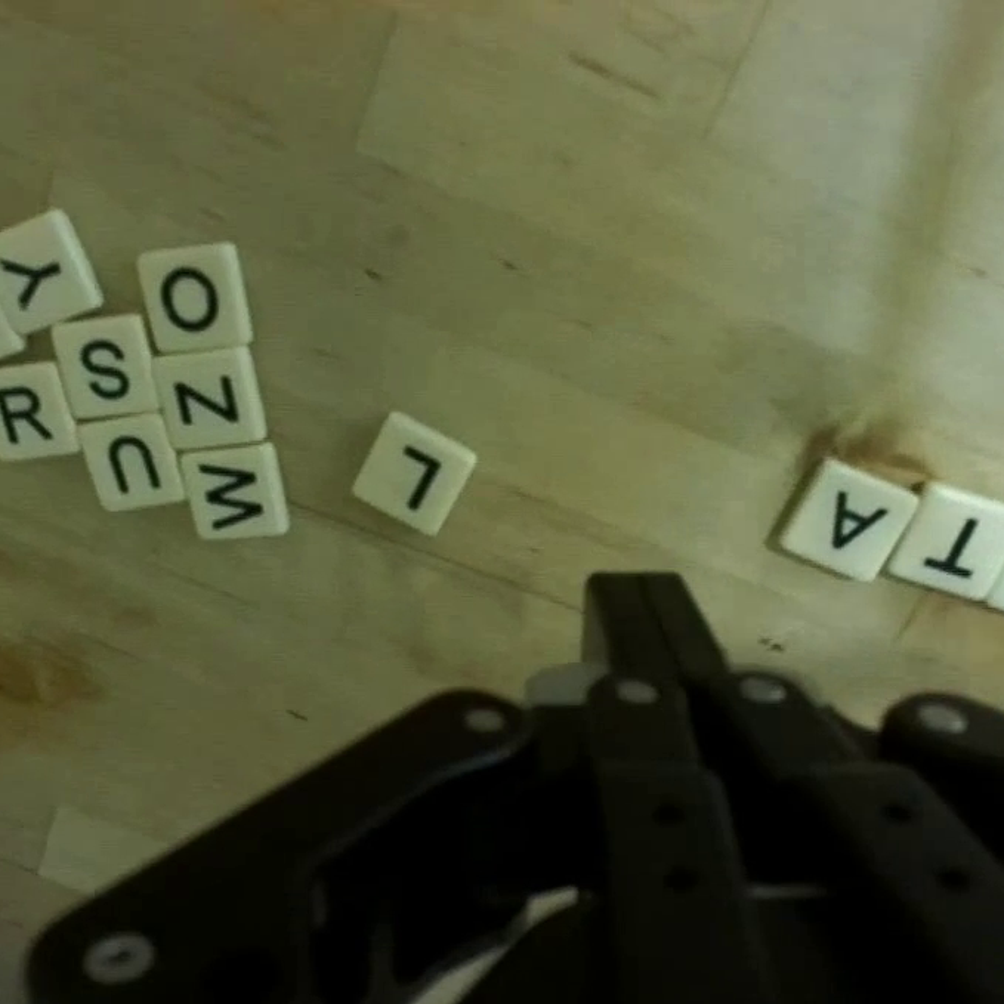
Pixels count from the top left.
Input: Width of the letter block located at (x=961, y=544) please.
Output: I'd put it at 1.8 centimetres.
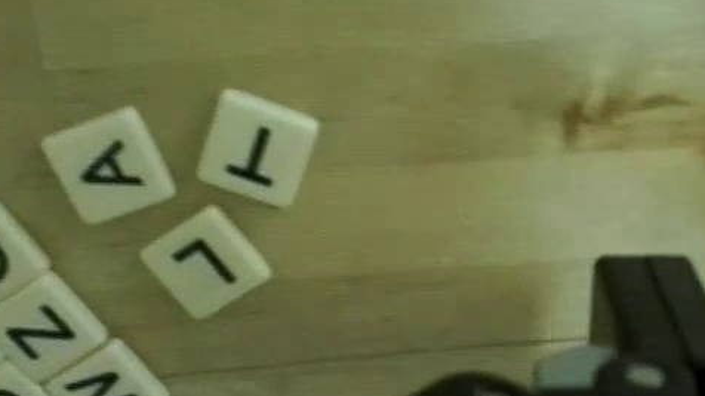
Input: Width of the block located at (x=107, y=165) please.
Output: I'd put it at 2.0 centimetres.
